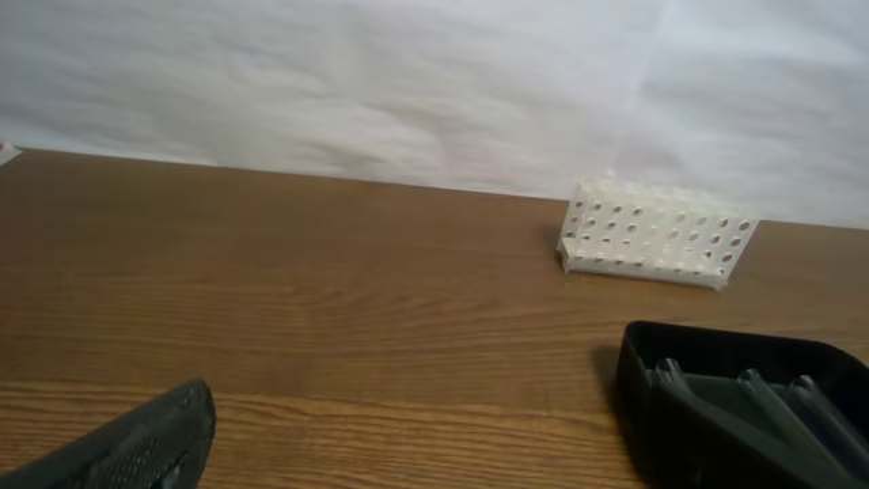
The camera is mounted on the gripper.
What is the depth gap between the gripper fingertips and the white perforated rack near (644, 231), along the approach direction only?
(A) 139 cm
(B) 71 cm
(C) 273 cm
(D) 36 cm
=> (D)
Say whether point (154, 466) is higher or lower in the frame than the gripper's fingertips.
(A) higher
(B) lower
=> (B)
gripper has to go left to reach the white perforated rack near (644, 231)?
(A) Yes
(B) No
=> (B)
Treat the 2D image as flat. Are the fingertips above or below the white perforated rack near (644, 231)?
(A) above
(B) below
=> (B)
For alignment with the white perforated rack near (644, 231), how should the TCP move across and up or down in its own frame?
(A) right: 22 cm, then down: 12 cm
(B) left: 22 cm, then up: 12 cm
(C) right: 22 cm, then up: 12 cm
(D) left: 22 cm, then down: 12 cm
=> (A)
